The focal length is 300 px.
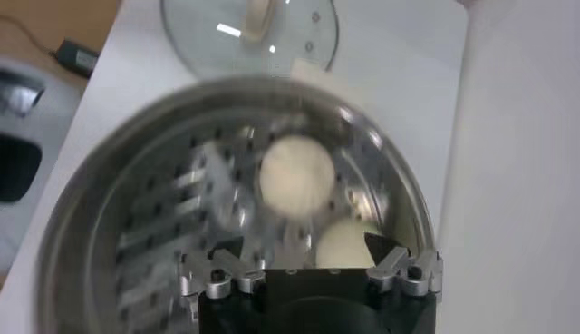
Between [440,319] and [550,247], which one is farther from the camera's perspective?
[440,319]

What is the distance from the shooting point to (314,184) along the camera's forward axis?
280 mm

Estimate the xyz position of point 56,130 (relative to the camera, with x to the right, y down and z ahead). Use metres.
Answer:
(-0.633, -0.113, 0.793)

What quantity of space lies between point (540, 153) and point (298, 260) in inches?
15.26

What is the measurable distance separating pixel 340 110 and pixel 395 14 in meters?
0.402

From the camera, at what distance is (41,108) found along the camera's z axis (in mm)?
771

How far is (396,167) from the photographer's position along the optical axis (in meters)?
0.276

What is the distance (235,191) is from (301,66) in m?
0.284

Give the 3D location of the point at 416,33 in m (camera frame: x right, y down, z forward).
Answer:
(0.239, -0.268, 0.571)

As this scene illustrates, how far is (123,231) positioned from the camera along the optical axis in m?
0.257

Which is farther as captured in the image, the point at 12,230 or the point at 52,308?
the point at 12,230

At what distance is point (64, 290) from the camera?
0.202 meters

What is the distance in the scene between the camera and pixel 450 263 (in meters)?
0.502

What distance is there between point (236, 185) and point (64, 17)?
1.085 metres

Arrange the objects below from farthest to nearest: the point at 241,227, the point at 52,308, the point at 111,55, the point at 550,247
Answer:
the point at 111,55
the point at 550,247
the point at 241,227
the point at 52,308

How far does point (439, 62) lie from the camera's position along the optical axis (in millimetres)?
577

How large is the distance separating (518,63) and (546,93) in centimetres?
9.0

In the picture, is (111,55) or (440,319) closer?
(111,55)

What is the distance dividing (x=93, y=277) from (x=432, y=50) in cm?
63.6

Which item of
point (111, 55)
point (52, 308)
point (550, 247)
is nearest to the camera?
point (52, 308)

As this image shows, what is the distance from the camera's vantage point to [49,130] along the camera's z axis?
0.784m

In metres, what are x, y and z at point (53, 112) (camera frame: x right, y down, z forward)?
(-0.633, -0.159, 0.781)

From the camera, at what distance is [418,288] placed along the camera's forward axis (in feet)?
0.479
